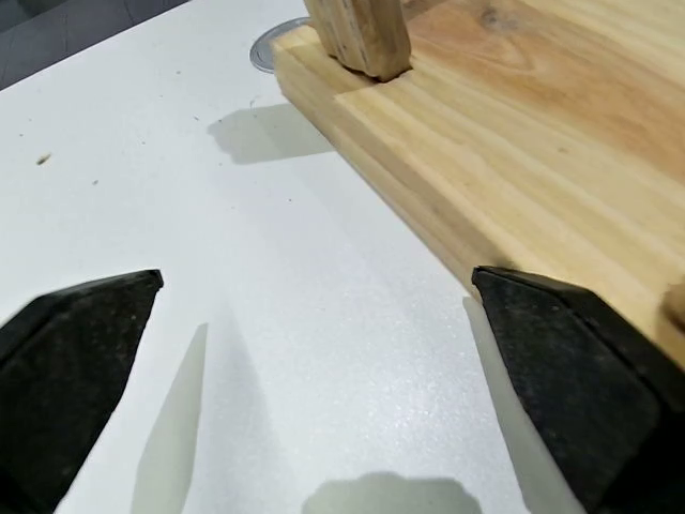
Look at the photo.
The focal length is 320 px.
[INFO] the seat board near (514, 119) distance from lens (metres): 0.131
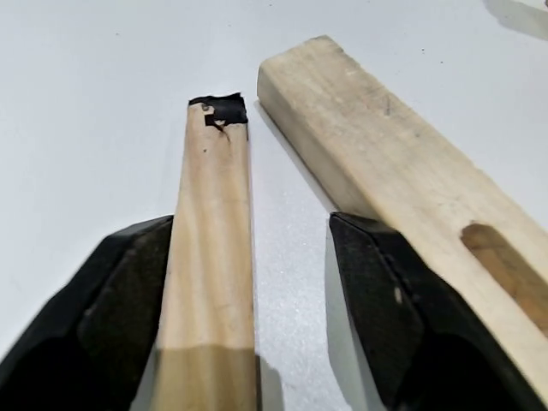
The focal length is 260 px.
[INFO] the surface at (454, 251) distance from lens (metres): 0.081
